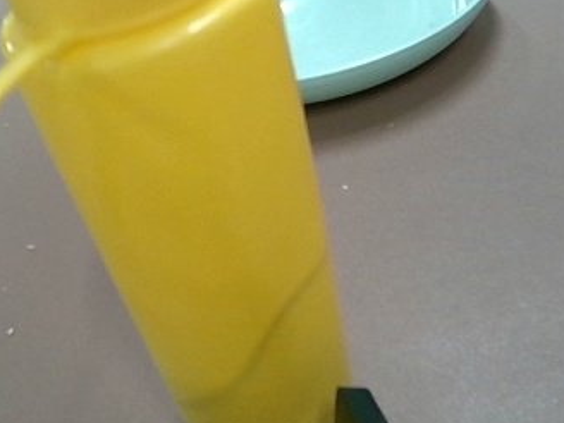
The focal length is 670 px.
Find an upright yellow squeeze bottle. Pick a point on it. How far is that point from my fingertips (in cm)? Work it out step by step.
Where the fingertips would meet: pixel (147, 401), depth: about 16.4 cm
Upright yellow squeeze bottle: pixel (188, 208), depth: about 10.7 cm
Ahead = object depth - fingertip depth = 10.7 - 16.4 = -5.7 cm
Right of the fingertips: about 1.0 cm
Down from the fingertips: about -5.2 cm
Total distance = sqrt(ahead^2 + right^2 + down^2) = sqrt((-5.7)^2 + 1.0^2 + (-5.2)^2) = 7.8 cm
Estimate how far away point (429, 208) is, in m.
0.240
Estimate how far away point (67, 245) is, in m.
0.280
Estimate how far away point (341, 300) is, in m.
0.219
